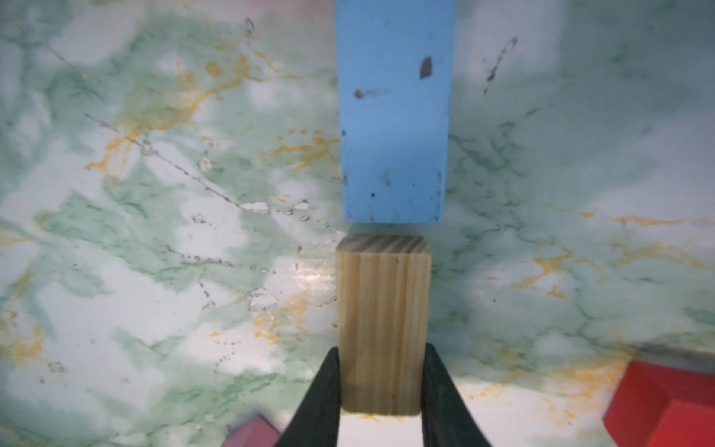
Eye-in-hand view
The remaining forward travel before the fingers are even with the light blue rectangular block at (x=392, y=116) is 0.006m.
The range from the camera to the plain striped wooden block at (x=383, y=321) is 0.078m.
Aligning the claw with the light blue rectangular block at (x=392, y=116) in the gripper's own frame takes 0.005m right and 0.081m up.
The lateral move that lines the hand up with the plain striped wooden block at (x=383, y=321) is 0.003m right.
